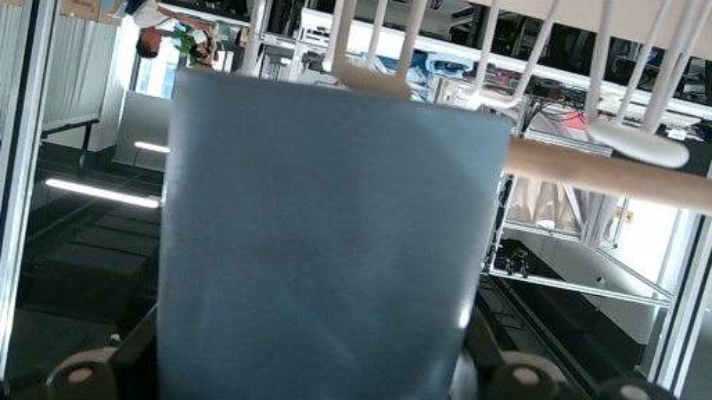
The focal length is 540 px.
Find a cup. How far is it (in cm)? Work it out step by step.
Location: (317, 262)
Endpoints: (159, 260), (473, 293)
Apparent size = √((473 − 159)² + (293 − 260)²) = 316 px
True size ≈ 6.3 cm
Depth = focal length × true size / apparent size = 540 × 6.3 / 316 = 10.8 cm
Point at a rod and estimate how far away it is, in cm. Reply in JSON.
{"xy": [637, 179], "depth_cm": 19.1}
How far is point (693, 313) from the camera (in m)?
0.95
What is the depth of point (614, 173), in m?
0.19
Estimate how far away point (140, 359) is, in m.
0.12
